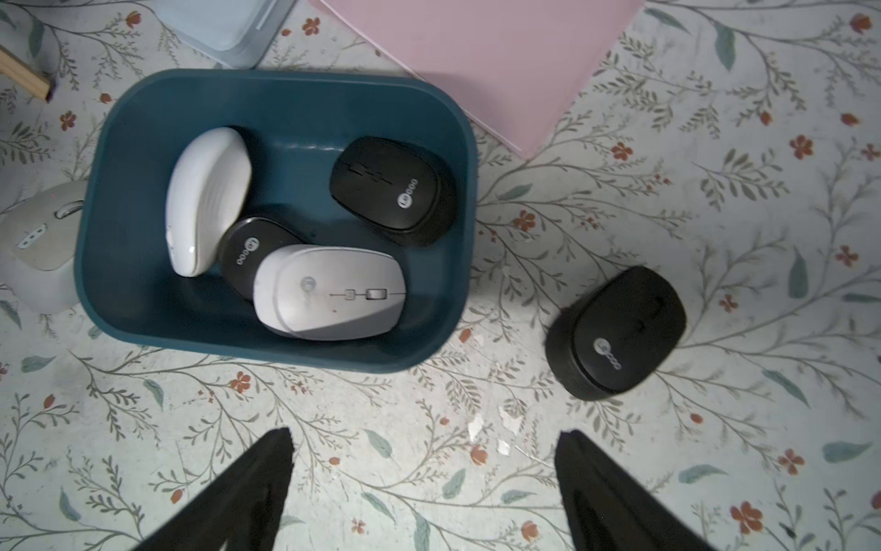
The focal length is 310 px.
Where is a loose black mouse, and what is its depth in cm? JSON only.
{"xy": [617, 334], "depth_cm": 19.8}
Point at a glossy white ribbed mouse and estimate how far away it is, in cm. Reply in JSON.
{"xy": [207, 200], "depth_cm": 21.5}
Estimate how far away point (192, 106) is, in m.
0.213
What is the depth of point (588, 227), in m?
0.235
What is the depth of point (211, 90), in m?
0.203
